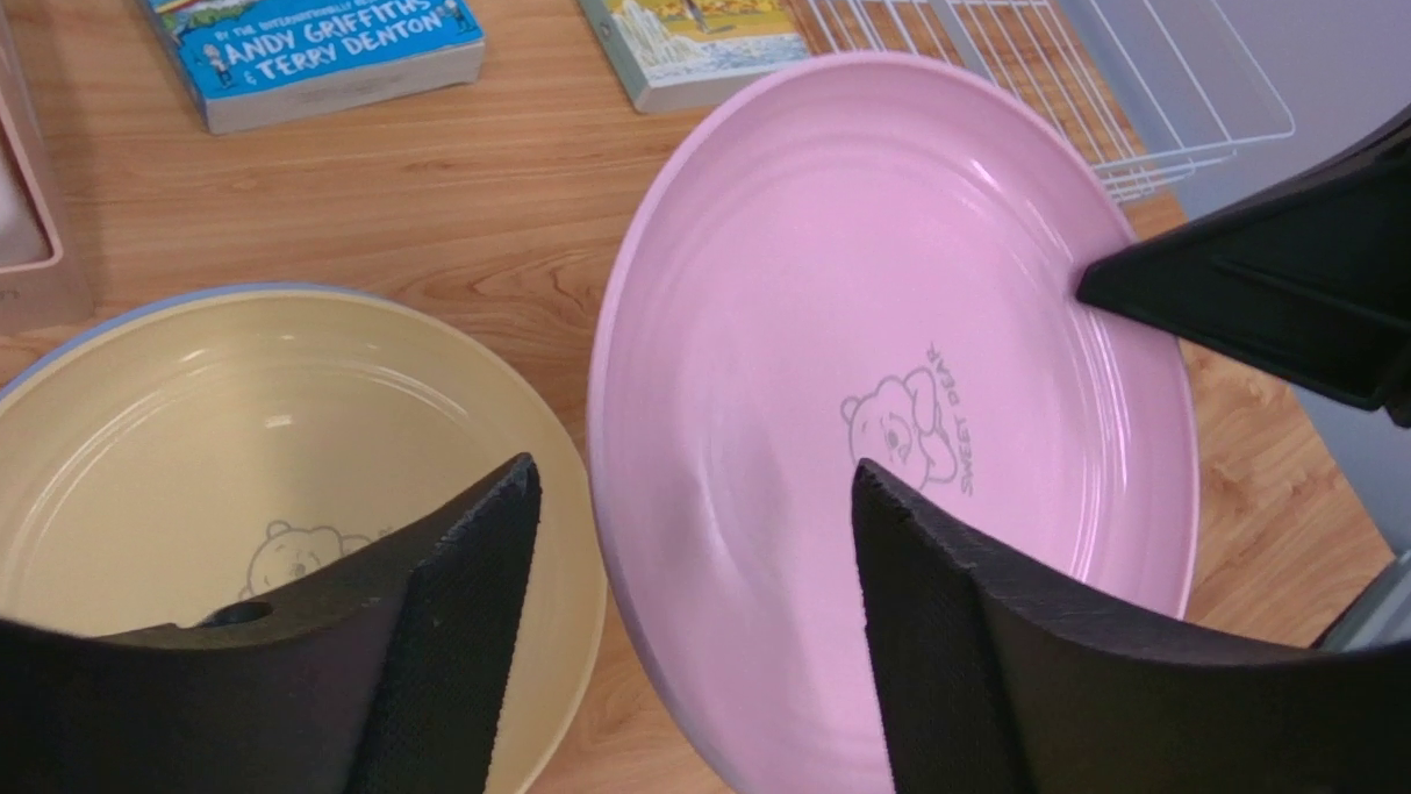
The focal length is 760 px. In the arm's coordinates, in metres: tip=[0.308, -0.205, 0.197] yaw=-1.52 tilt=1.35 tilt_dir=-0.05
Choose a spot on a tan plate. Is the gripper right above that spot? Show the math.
Tan plate: pixel (265, 417)
Spot straight below the gripper: (668, 497)
Offset right in the image ≈ -0.103 m
Offset up in the image ≈ 0.065 m
Image right, in the arm's axes = (cos(yaw), sin(yaw)) = (cos(-1.52), sin(-1.52)) = (0.051, -0.999)
Image up, in the arm's axes = (-sin(yaw), cos(yaw)) = (0.999, 0.051)
Move = offset right × image right + offset up × image up = -0.103 × (0.051, -0.999) + 0.065 × (0.999, 0.051) = (0.060, 0.106) m
Target = tip + move = (0.308, -0.205) + (0.060, 0.106) = (0.368, -0.099) m
Distance to move = √(0.060² + 0.106²) = 0.122 m
Lined up (within 0.02 m)? 0.122 ≥ 0.02, so no
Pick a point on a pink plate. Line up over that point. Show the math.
Pink plate: pixel (844, 321)
Spot straight below the gripper: (668, 497)
Offset right in the image ≈ 0.049 m
Offset up in the image ≈ 0.056 m
Image right, in the arm's axes = (cos(yaw), sin(yaw)) = (cos(-1.52), sin(-1.52)) = (0.051, -0.999)
Image up, in the arm's axes = (-sin(yaw), cos(yaw)) = (0.999, 0.051)
Move = offset right × image right + offset up × image up = 0.049 × (0.051, -0.999) + 0.056 × (0.999, 0.051) = (0.058, -0.046) m
Target = tip + move = (0.308, -0.205) + (0.058, -0.046) = (0.366, -0.251) m
Distance to move = √(0.058² + (-0.046)²) = 0.074 m
Already lined up (within 0.02 m)? 0.074 ≥ 0.02, so no
